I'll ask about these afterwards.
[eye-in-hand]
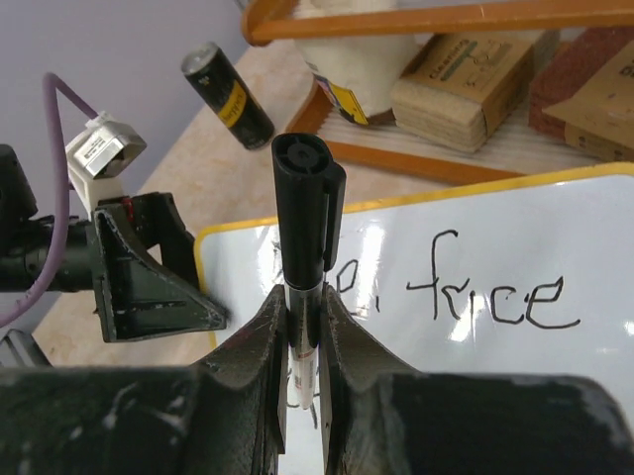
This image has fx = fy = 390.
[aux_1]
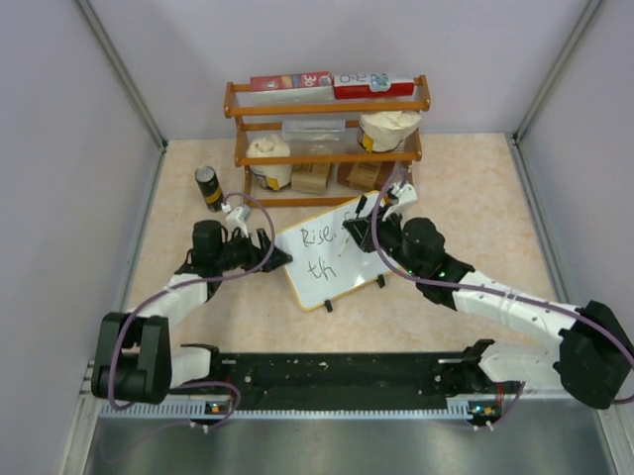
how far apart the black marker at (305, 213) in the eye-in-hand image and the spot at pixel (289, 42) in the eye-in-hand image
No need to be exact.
693 millimetres
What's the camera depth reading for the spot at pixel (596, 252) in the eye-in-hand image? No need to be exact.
192 millimetres
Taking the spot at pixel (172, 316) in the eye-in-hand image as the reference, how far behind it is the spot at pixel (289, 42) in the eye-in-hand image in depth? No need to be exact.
392 millimetres
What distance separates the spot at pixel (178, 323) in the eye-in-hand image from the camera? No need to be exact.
293 millimetres
